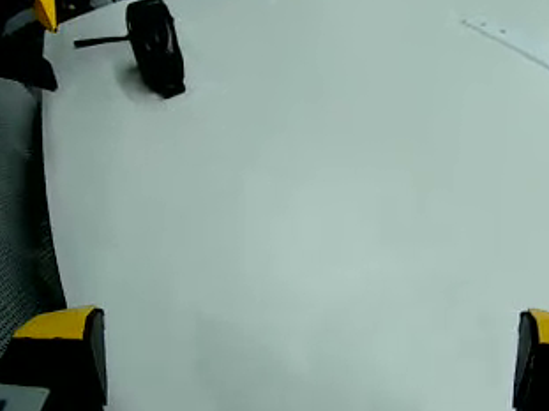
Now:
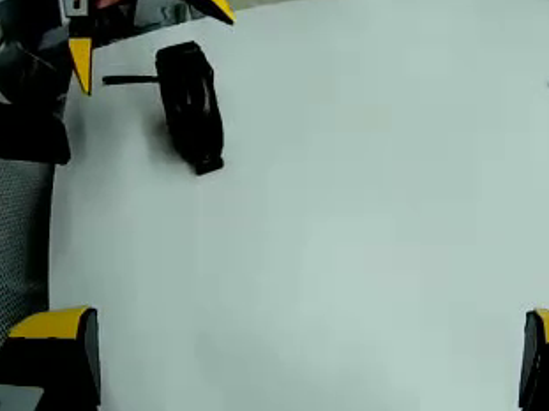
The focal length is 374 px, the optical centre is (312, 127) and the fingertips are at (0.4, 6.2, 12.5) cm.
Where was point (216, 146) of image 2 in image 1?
[179, 78]
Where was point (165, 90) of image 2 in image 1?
[134, 35]
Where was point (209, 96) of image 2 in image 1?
[171, 38]
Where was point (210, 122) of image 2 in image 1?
[174, 59]
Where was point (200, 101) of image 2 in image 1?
[165, 41]
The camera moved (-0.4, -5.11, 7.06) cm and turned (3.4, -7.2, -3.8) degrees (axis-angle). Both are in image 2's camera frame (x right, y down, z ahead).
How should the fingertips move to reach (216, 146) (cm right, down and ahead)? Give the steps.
Match in image 1: (179, 78)
Lens distortion: too large to triangulate
Estimated depth ≈ 29.9 cm
Right of the camera ≈ -7.9 cm
Down from the camera ≈ 1.6 cm
From the fingertips = (right, down, depth) - fingertips = (-7.9, 1.6, 29.9) - (0.4, 6.2, 12.5) = (-8.3, -4.6, 17.4) cm
Would the fingertips close on that exact spot? no
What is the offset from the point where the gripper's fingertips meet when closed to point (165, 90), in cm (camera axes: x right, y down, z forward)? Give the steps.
Match in image 1: (134, 35)
Lens distortion: too large to triangulate
Estimated depth ≈ 30.6 cm
Right of the camera ≈ -12.8 cm
Down from the camera ≈ -3.2 cm
From the fingertips = (right, down, depth) - fingertips = (-12.8, -3.2, 30.6) - (0.4, 6.2, 12.5) = (-13.2, -9.4, 18.1) cm
Would the fingertips close on that exact spot? no
